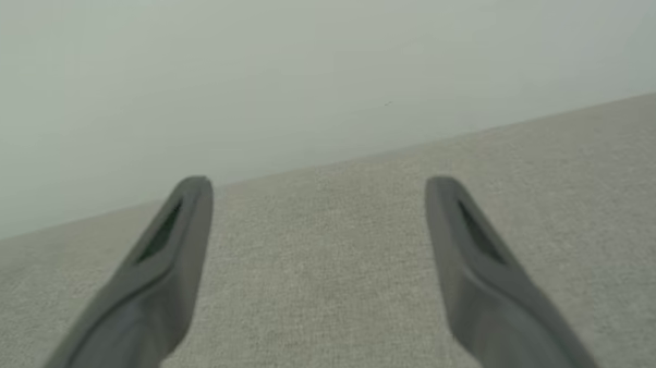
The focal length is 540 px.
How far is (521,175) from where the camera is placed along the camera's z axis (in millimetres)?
393

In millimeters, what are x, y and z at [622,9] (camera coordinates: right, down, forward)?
(330, -197, 589)

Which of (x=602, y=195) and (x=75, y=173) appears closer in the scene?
(x=602, y=195)

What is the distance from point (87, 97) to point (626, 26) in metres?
0.657

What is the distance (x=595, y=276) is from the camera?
291 millimetres

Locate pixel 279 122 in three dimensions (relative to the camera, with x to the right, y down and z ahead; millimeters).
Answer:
(-62, -80, 675)

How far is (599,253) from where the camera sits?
0.304 meters

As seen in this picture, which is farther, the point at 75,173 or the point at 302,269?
the point at 75,173

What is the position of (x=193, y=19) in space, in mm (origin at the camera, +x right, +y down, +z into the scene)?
(-160, -196, 616)

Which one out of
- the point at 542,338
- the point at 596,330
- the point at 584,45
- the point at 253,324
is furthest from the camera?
the point at 584,45

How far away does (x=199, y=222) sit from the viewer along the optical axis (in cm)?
9.9

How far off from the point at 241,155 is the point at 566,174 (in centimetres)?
42.8

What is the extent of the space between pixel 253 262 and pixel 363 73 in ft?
1.112

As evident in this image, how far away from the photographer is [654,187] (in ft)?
1.130

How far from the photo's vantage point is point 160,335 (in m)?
0.082

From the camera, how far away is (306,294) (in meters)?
0.330

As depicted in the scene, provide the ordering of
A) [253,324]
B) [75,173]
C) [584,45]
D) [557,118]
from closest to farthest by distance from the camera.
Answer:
[253,324], [557,118], [584,45], [75,173]

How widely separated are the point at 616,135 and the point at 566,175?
0.238 feet

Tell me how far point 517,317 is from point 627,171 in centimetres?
34.2

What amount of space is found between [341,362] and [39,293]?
0.274 meters

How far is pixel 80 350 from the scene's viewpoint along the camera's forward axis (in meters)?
0.070

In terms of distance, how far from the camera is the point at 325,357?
0.934 ft

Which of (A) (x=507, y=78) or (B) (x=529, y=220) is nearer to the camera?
(B) (x=529, y=220)
